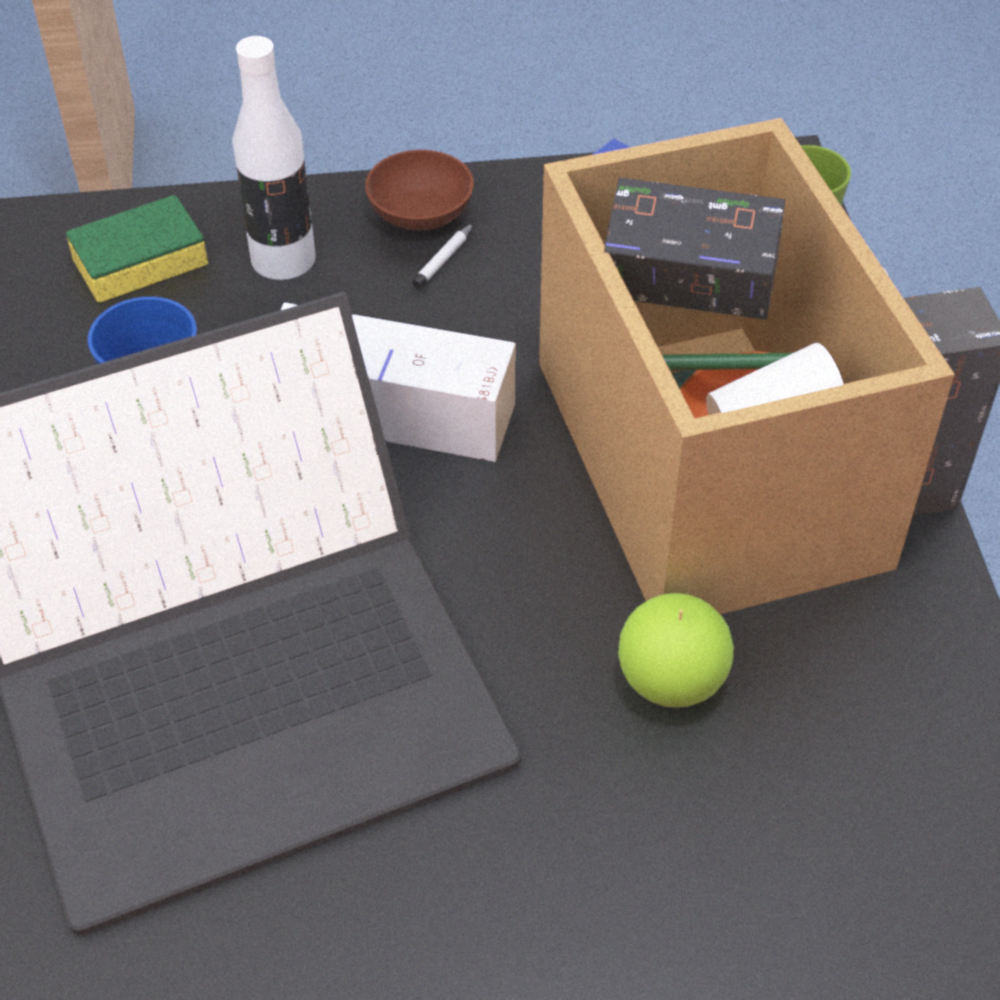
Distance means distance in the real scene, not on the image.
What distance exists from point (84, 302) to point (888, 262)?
5.017 ft

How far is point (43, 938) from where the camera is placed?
3.619ft

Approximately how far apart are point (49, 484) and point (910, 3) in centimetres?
238.9

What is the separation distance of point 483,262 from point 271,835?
0.619 metres

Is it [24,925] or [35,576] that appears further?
[35,576]

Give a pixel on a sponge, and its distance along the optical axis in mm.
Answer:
[137, 248], 1498 mm

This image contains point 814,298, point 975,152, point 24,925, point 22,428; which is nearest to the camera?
point 24,925

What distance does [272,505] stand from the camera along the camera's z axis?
1.262m

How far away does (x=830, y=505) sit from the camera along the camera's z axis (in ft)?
3.964

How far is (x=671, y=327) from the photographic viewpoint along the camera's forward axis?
56.88 inches

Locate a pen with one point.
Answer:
(441, 257)

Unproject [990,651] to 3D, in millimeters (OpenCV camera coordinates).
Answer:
(373, 115, 1251)

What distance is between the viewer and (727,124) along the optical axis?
9.415ft

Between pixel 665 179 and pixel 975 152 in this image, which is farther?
pixel 975 152

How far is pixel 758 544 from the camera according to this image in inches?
47.96

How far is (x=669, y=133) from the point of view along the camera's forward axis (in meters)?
2.854

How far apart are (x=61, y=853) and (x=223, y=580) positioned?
0.792ft

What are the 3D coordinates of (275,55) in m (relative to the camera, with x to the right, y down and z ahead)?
(-0.410, -0.811, 3.003)

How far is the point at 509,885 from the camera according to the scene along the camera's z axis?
1.127 metres
